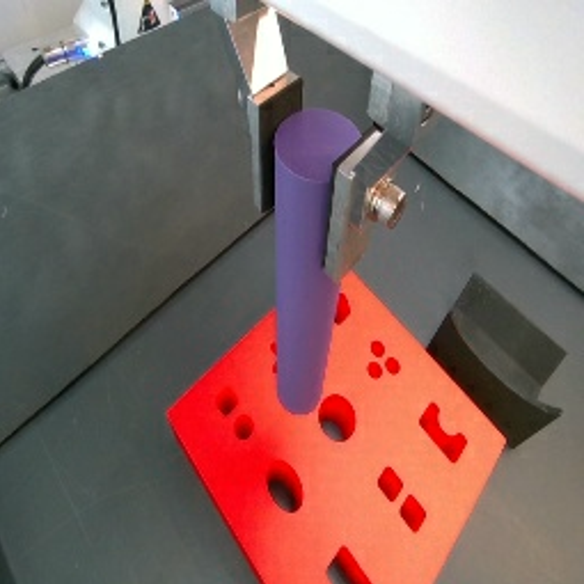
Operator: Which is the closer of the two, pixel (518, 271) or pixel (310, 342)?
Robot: pixel (310, 342)
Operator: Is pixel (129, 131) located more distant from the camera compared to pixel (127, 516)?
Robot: yep
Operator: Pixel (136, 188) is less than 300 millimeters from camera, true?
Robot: nope
